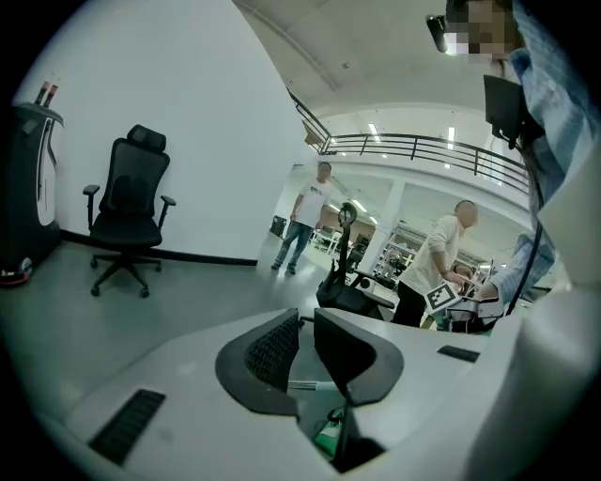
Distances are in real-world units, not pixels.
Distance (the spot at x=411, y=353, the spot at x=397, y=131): 5.83 metres
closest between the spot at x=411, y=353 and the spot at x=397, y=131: The spot at x=411, y=353
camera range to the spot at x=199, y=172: 1.12 metres
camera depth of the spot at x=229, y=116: 1.05 metres
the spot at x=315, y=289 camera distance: 2.13 metres
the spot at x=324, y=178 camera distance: 2.04 metres
